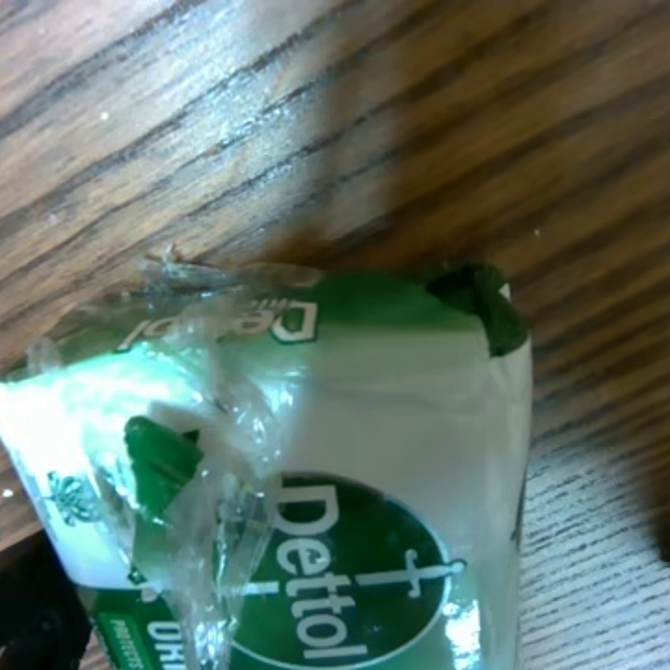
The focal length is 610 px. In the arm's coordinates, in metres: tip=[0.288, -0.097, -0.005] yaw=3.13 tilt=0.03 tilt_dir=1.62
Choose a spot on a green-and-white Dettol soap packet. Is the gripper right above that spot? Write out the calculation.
Green-and-white Dettol soap packet: at (332, 468)
Spot straight below the gripper: (378, 524)
Error right in the picture ≈ -0.004 m
Error up in the picture ≈ 0.036 m
Picture right, in the arm's axes = (cos(yaw), sin(yaw)) = (cos(3.13), sin(3.13)) = (-1.000, 0.012)
Picture up, in the arm's axes = (-sin(yaw), cos(yaw)) = (-0.012, -1.000)
Move = error right × picture right + error up × picture up = -0.004 × (-1.000, 0.012) + 0.036 × (-0.012, -1.000) = (0.004, -0.036) m
Goal = tip + move = (0.288, -0.097) + (0.004, -0.036) = (0.292, -0.133) m
Distance to move = √(0.004² + (-0.036)²) = 0.036 m
Lined up (within 0.02 m)? 0.036 ≥ 0.02, so no
